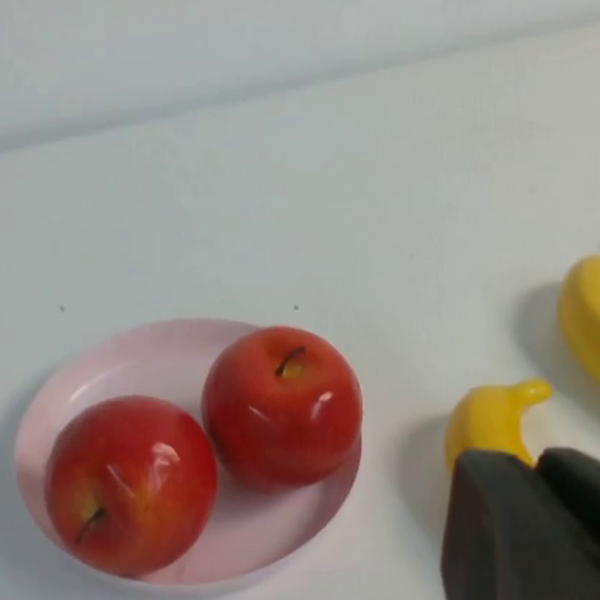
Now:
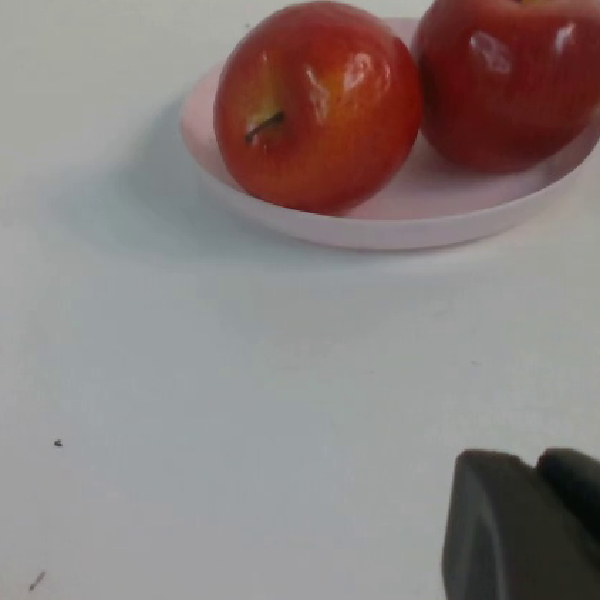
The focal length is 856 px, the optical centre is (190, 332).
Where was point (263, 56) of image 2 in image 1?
[80, 467]
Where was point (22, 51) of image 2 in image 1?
out of view
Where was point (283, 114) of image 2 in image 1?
[104, 510]
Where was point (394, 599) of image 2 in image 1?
out of view
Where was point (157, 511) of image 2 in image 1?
out of view
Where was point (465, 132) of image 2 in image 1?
[255, 477]
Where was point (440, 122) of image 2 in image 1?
[233, 469]
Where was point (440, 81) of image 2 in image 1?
[227, 444]
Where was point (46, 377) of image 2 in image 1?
out of view
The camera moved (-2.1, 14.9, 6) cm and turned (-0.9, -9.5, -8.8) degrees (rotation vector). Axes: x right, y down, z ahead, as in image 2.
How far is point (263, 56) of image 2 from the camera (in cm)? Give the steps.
In image 1: (80, 467)
Lens distortion: small
Without the rotation = (80, 467) rotated by (0.9, 9.5, 8.8) degrees = (204, 445)
Parallax in y = 445 − 56 = 389 px
Pixels from centre = 445 − 332 = 113 px
Depth = (focal length × move down − pixels from centre × move ahead) ÷ parallax = (856 × 14.9 − 113 × 6) ÷ 389 = (12754.4 − 678) ÷ 389 = 12076.4 ÷ 389 = 31.0 cm
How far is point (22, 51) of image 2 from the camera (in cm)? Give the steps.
In image 1: out of view, so can't triangulate
Depth ≈ 51.4 cm
